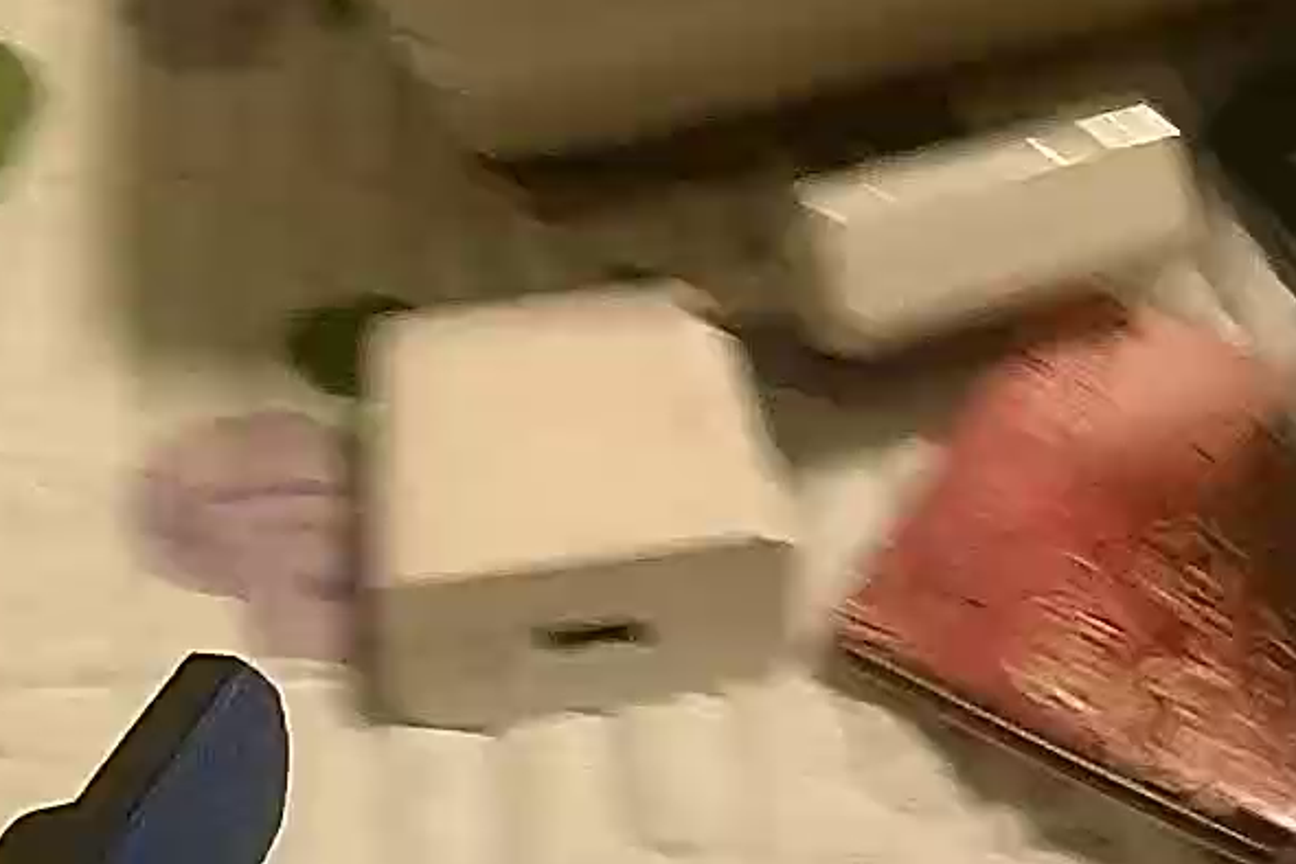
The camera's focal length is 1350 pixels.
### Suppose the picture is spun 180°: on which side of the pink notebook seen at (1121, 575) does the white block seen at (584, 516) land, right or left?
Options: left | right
right

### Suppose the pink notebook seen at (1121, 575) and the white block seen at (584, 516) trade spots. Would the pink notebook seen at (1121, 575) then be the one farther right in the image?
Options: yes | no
no

